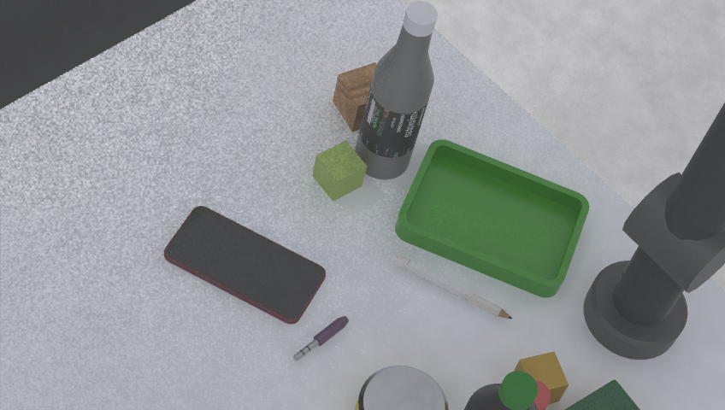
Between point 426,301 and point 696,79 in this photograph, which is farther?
point 696,79

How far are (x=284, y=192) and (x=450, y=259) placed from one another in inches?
7.31

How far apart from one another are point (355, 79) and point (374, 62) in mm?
34

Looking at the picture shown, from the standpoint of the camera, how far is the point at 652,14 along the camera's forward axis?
291.9 cm

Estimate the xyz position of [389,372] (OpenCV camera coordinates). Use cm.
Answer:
(2.5, 15.8, 131.0)

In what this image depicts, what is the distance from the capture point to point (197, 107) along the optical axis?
58.77 inches

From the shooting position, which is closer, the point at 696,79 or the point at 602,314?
the point at 602,314

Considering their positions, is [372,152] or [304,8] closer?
[372,152]

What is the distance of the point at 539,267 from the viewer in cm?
144.1

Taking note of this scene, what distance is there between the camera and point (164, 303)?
1.354 metres

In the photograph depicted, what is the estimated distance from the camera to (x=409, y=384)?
4.284 ft

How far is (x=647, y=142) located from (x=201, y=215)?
1.505m

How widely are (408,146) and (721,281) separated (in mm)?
1296

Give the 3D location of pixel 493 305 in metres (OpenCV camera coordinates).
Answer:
(0.131, 0.101, 1.399)

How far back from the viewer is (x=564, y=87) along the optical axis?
2.769 metres

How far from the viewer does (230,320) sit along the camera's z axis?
1.355 metres

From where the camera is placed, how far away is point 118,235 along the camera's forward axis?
4.558 feet

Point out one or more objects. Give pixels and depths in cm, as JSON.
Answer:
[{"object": "bottle", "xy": [398, 96], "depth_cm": 136.2}, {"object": "cube", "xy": [339, 171], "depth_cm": 142.7}]
